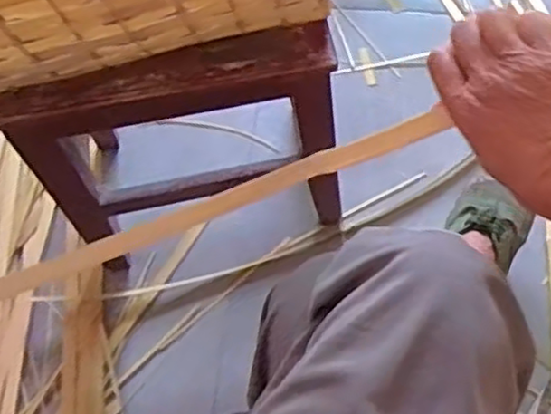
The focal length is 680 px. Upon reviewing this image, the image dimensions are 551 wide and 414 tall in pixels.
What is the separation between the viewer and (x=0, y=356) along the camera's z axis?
92.9cm

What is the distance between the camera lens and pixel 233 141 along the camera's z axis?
1026mm

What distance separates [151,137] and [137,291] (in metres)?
0.232

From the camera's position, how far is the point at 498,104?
382 mm

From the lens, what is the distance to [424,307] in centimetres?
36.4

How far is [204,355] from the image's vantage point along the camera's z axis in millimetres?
917

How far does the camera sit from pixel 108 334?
0.929 m

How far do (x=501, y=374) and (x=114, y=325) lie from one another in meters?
0.640

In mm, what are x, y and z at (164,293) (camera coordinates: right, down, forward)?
(-143, 109, 947)

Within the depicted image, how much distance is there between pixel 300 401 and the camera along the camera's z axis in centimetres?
37.9

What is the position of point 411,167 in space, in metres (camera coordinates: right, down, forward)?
(0.192, -0.058, 0.944)

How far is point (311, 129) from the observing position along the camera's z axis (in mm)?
696

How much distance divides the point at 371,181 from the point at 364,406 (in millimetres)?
612

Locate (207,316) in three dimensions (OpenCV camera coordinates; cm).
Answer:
(-8.4, 13.7, 93.1)

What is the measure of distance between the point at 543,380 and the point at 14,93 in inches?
26.40

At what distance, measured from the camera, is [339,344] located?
38.3 cm
